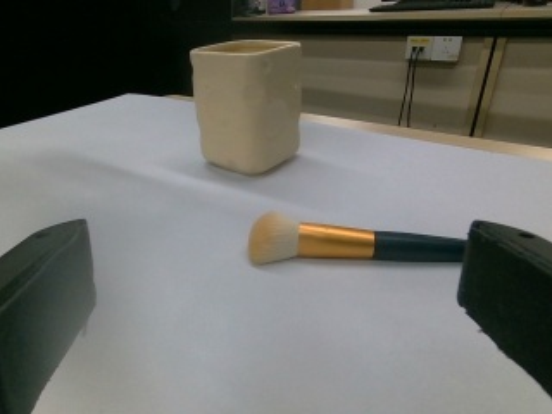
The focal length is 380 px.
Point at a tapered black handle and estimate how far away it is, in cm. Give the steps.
Pixel: (397, 245)
Opposite edges: (418, 262), (420, 234)
Size in pixels = sqrt((420 - 418)^2 + (262 - 234)^2) = 28 px
Physical size ≈ 1.7 cm
Distance from the camera = focal length * physical size / size in pixels = 380 * 1.7 / 28 = 23.1 cm
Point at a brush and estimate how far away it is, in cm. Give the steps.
Pixel: (283, 237)
Opposite edges: (249, 238), (457, 238)
Size in pixels = 457 - 249 = 208 px
Physical size ≈ 13.0 cm
Distance from the camera = focal length * physical size / size in pixels = 380 * 13.0 / 208 = 23.8 cm
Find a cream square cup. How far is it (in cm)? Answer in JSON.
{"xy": [245, 69], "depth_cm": 29.8}
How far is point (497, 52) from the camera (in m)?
1.186
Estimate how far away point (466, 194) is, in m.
0.299
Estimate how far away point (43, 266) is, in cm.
6.1
